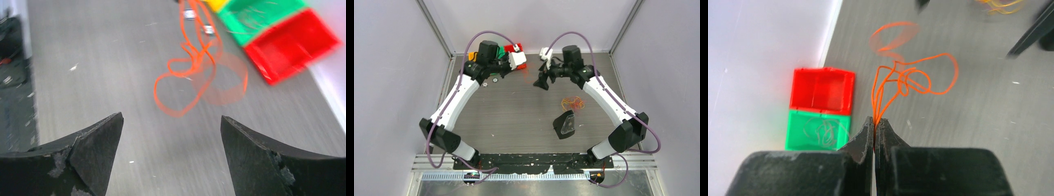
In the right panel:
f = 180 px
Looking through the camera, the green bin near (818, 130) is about 0.548m away.
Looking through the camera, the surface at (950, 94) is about 0.407m away.
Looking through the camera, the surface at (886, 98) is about 0.472m away.
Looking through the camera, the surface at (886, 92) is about 0.474m away.
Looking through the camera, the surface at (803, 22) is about 0.511m away.
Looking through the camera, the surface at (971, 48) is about 0.396m away.
